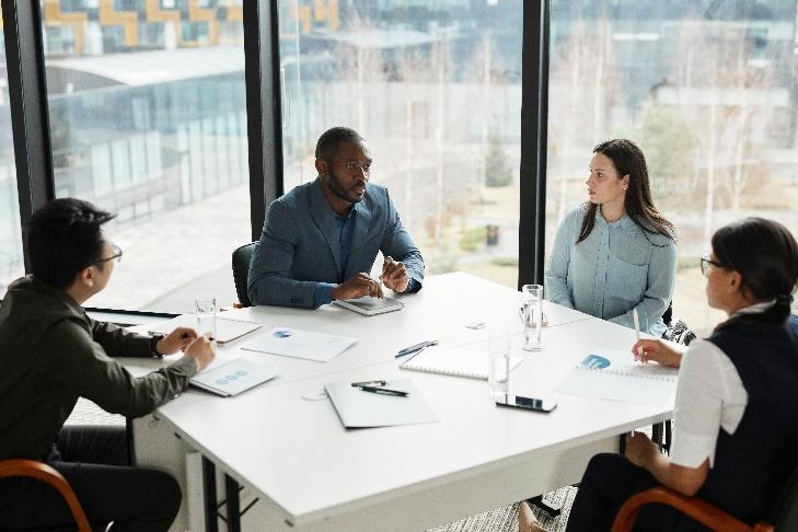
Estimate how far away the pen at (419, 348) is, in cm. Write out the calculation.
Edges: (394, 356), (438, 341)
True span parallel to the image plane ≈ 14.0 cm
Apparent span = √((438 - 394)² + (356 - 341)²) = 46 px
Focal length ≈ 950 px
Depth = focal length × true span / apparent span = 950 × 14.0 / 46 = 289.1 cm
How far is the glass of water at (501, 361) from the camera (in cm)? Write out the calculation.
Edges: (500, 329), (499, 402)
True span parallel to the image plane ≈ 19.4 cm
Apparent span = √((500 - 499)² + (402 - 329)²) = 73 px
Depth = focal length × true span / apparent span = 950 × 19.4 / 73 = 252.5 cm
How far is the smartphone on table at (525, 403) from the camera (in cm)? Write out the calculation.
Edges: (496, 399), (556, 407)
True span parallel to the image plane ≈ 15.5 cm
Apparent span = √((556 - 496)² + (407 - 399)²) = 61 px
Depth = focal length × true span / apparent span = 950 × 15.5 / 61 = 241.4 cm
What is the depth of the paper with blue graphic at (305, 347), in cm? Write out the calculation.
Edges: (241, 347), (355, 340)
True span parallel to the image plane ≈ 35.3 cm
Apparent span = √((355 - 241)² + (347 - 340)²) = 114 px
Depth = focal length × true span / apparent span = 950 × 35.3 / 114 = 294.2 cm
